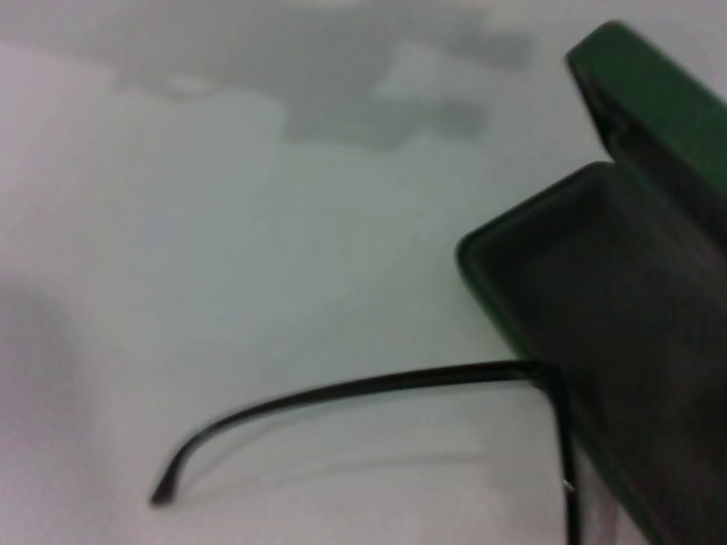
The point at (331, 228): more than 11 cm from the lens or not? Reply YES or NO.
YES.
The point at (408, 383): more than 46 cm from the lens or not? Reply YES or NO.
NO.
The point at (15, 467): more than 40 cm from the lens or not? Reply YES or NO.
NO.
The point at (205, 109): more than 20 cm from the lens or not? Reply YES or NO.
YES.
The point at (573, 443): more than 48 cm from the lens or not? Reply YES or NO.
NO.
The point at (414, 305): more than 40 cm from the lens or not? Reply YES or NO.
NO.
